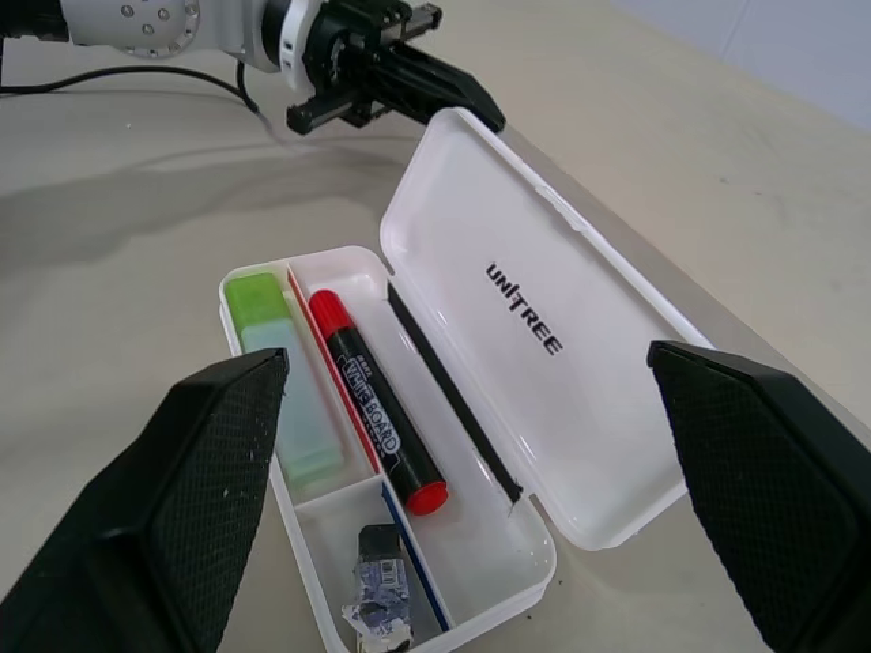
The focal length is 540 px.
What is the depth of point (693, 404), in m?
0.088
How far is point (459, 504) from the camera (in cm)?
22.7
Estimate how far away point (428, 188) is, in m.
0.293
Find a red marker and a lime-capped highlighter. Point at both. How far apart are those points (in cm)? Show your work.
Red marker: pixel (415, 476), depth ≈ 20.8 cm
Lime-capped highlighter: pixel (306, 441), depth ≈ 23.4 cm
Offset across the image ≈ 4.9 cm
Depth offset = 23.4 - 20.8 = 2.6 cm
Straight-line distance = √(offset across the image² + depth offset²) = √(4.9² + 2.6²) = 5.5 cm
